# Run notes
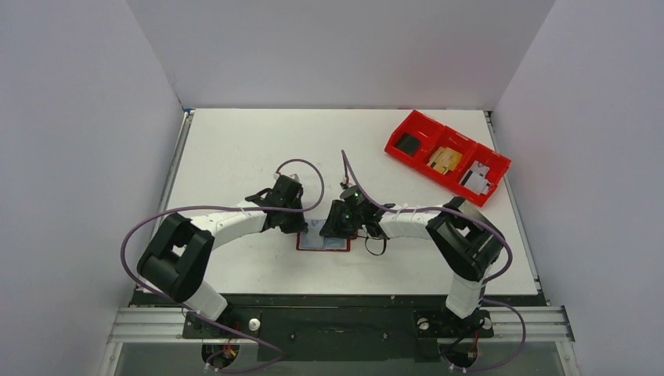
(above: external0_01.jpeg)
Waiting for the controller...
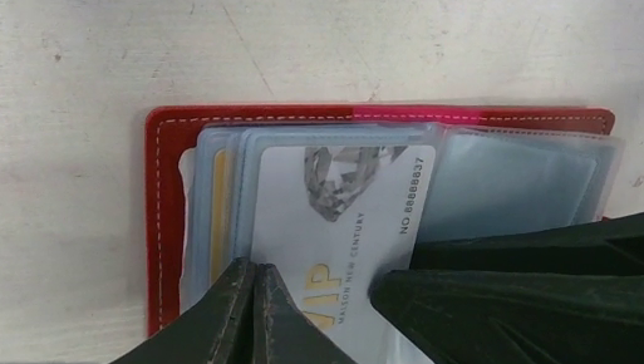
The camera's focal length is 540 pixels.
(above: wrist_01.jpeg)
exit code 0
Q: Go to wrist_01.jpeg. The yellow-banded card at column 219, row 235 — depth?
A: Roughly 149 millimetres.
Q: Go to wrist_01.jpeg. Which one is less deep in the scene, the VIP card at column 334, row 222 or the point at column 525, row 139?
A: The nearer one is the VIP card at column 334, row 222.
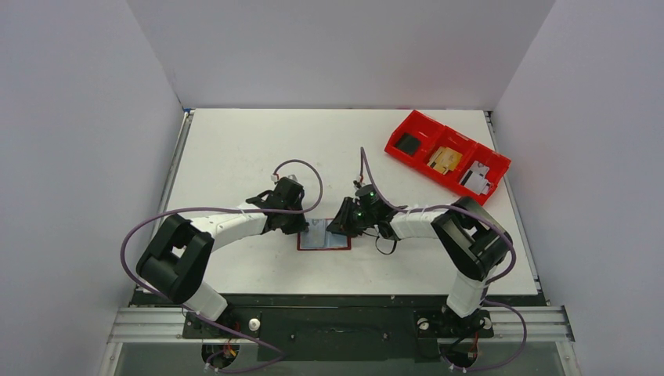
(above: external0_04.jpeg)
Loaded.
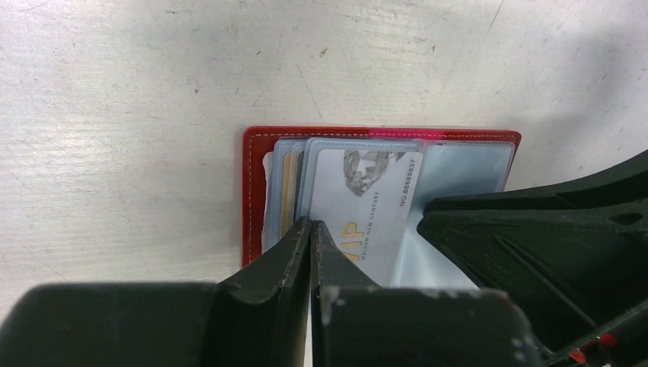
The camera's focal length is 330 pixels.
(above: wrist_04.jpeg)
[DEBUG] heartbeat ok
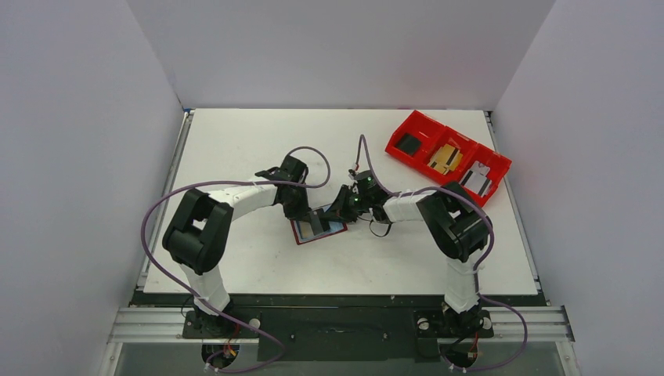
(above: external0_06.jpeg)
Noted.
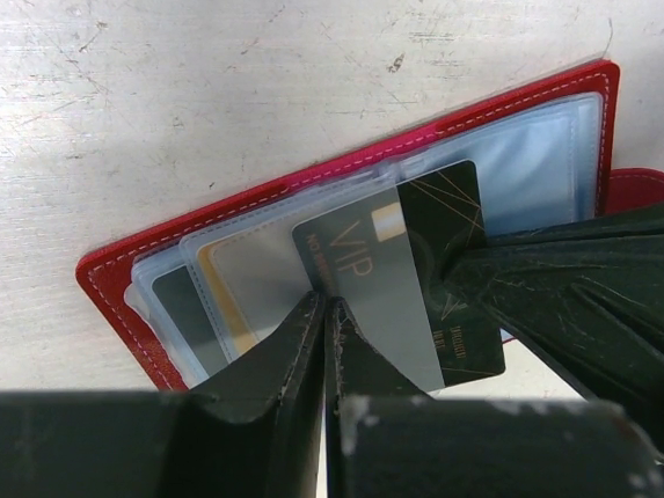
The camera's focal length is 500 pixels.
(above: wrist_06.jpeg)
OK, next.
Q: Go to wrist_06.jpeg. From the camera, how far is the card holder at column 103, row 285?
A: About 133 millimetres.
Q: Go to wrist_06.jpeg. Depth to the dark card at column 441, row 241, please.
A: That's 152 millimetres.
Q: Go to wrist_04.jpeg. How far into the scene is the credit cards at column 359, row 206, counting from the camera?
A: Estimated at 160 millimetres.
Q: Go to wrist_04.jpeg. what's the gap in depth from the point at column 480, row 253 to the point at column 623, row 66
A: Roughly 49 millimetres.
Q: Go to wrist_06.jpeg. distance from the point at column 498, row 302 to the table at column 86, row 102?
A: Around 121 millimetres.
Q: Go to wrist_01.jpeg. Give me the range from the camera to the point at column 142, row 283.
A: 153 millimetres, roughly.
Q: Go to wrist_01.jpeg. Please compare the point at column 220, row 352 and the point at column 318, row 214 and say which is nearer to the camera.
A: That's the point at column 220, row 352.
